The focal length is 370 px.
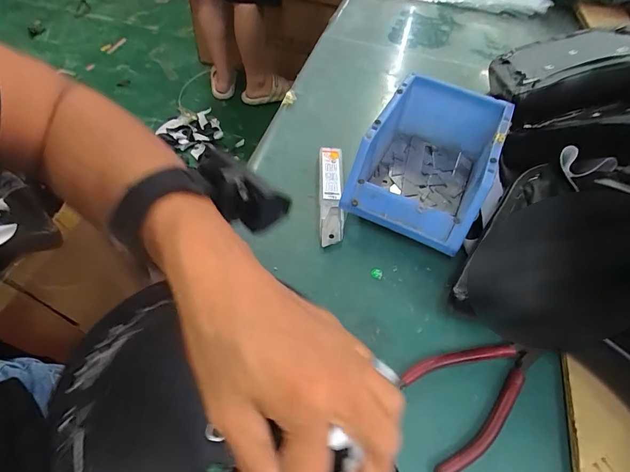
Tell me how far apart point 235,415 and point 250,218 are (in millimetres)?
125

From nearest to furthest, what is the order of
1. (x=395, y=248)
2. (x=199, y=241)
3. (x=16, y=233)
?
(x=199, y=241) < (x=395, y=248) < (x=16, y=233)

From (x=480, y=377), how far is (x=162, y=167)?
274 millimetres

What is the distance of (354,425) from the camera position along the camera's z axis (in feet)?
0.581

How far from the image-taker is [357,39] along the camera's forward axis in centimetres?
57.7

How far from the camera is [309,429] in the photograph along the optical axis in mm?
160

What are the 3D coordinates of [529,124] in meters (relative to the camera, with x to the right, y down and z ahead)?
(0.238, -0.124, 0.410)

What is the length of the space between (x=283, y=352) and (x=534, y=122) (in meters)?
0.398

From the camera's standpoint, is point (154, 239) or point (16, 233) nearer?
point (154, 239)

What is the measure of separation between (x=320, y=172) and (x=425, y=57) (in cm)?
33.8

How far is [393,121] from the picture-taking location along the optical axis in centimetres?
40.6

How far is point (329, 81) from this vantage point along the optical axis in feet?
1.675

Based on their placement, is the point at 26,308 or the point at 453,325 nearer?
the point at 453,325

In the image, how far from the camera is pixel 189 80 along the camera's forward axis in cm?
160.8

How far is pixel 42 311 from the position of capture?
0.575 meters

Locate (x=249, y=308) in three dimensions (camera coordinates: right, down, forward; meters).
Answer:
(-0.030, 0.033, 0.170)

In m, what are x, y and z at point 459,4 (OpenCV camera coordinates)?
(0.278, -0.447, 0.714)

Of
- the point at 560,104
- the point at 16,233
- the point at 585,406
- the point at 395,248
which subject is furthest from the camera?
the point at 16,233

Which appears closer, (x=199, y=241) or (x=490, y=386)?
(x=199, y=241)

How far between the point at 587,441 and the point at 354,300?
191mm

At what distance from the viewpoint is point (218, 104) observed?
163.7cm

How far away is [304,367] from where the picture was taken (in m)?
0.166

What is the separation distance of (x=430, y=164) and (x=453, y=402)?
255mm
